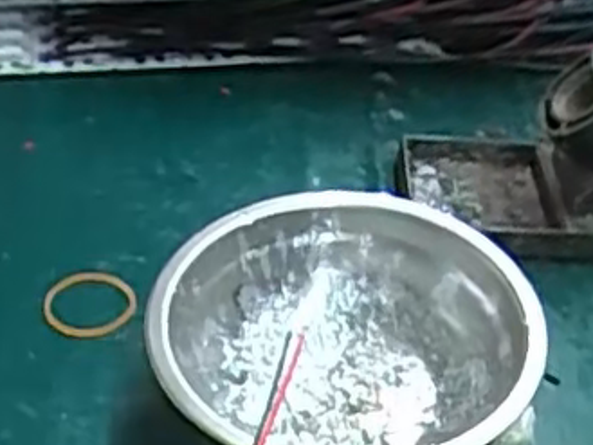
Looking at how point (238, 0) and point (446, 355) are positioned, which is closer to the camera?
point (446, 355)

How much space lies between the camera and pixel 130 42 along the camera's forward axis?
53.0cm

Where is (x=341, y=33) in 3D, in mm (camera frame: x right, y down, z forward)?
(24, -99, 543)

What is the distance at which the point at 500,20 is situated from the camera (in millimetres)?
548

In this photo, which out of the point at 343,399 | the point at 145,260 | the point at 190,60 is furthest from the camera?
the point at 190,60

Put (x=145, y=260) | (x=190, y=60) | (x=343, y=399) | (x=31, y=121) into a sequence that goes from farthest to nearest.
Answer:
1. (x=190, y=60)
2. (x=31, y=121)
3. (x=145, y=260)
4. (x=343, y=399)

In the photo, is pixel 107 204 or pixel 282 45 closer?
pixel 107 204

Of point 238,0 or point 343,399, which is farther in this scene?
point 238,0

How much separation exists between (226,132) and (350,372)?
157mm

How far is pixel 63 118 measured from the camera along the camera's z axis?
0.492 metres

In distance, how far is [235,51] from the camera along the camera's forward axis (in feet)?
1.756

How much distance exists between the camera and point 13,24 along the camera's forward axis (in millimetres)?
537

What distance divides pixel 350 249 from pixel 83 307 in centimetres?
10.1

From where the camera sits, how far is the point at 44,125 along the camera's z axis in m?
0.483

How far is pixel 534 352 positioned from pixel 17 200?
22.5cm

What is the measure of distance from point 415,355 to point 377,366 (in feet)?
0.049

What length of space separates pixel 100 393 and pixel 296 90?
0.218m

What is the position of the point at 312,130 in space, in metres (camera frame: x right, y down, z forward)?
(0.008, -0.044, 0.497)

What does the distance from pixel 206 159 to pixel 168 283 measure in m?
0.127

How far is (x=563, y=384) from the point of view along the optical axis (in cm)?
37.4

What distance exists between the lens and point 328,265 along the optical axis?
392mm

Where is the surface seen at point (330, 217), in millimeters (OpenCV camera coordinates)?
(13, -2, 387)

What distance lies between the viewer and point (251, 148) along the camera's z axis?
1.566 ft
